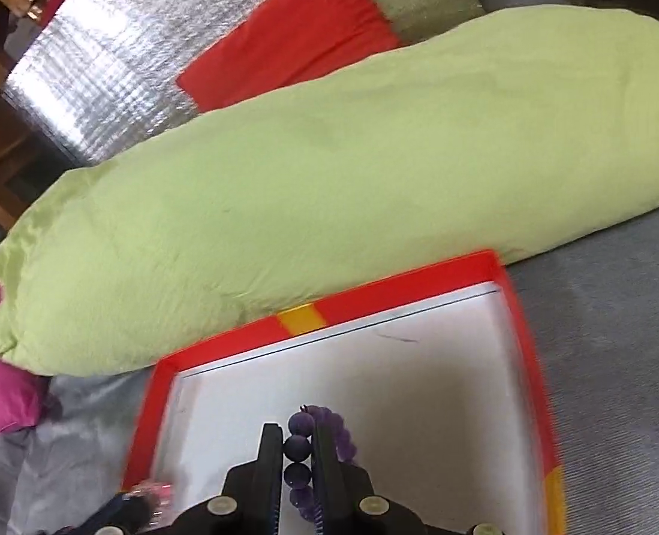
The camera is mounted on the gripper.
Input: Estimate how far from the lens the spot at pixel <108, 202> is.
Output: ~25.4cm.
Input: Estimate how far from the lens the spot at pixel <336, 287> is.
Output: ~21.6cm.
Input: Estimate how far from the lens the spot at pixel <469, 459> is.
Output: ~13.8cm.
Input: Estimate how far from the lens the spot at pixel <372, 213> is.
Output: ~18.6cm.
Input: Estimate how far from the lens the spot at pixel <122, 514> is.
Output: ~14.3cm.
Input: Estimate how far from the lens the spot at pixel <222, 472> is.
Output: ~20.0cm.
